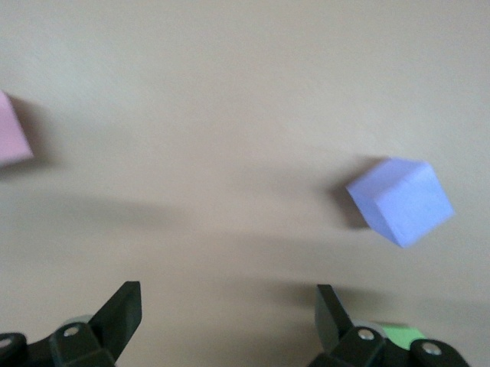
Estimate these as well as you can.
1. Which side of the purple cube near 402,202, left or right in the camera view, faces away from the pink block near 14,145?
right
2. If you removed whichever of the purple cube near 402,202 or the pink block near 14,145 is further right in the image, which would remain?
the pink block
